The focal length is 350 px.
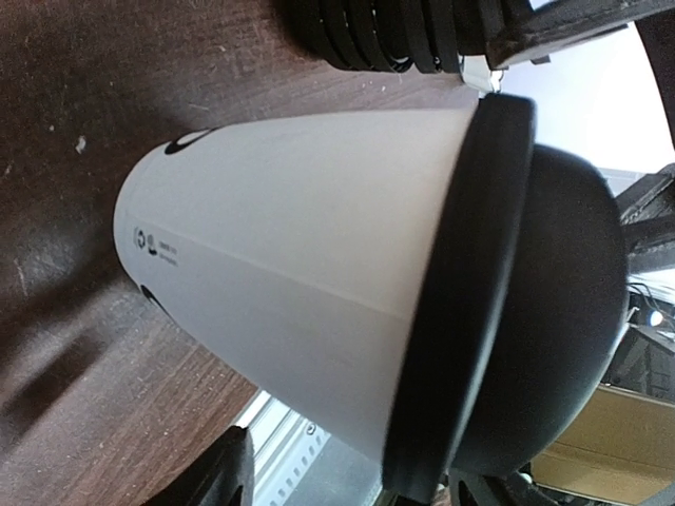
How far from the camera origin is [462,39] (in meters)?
0.110

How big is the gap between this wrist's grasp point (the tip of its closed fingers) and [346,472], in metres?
0.333

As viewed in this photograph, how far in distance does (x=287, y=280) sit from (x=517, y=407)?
1.49 inches

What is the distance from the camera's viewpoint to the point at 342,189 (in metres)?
0.051

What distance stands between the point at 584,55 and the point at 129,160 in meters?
0.662

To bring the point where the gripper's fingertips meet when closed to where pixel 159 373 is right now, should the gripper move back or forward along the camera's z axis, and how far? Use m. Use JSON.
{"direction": "forward", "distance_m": 0.032}

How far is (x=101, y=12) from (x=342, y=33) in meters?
0.093

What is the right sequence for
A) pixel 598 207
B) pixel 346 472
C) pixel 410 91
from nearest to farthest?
pixel 598 207
pixel 410 91
pixel 346 472

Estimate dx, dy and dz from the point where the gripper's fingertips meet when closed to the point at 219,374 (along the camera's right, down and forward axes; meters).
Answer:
(-0.062, 0.000, 0.064)

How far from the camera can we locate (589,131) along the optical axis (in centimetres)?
51.6

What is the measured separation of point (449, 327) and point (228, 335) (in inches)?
1.71

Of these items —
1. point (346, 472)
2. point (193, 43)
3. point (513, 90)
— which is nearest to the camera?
point (193, 43)

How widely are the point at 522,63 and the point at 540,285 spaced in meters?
0.665

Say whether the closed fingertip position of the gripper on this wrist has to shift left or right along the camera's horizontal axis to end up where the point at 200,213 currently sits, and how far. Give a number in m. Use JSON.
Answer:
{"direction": "left", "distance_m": 0.030}

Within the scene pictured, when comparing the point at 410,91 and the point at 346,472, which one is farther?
the point at 346,472

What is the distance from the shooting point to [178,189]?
7.3cm

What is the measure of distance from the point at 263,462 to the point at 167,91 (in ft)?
0.710

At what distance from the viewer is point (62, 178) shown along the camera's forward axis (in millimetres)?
77

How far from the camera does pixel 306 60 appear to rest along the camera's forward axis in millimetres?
152

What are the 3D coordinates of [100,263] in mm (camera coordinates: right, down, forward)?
(-78, 0, 95)

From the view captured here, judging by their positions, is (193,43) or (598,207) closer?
(598,207)

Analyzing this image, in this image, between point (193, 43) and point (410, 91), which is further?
point (410, 91)

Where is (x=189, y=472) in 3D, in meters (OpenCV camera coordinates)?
(-0.035, 0.047, 0.065)

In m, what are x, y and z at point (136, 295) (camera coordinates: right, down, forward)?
(-0.074, 0.011, 0.109)

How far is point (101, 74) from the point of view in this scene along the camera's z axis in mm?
77

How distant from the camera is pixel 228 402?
167 millimetres

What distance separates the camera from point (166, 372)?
0.419ft
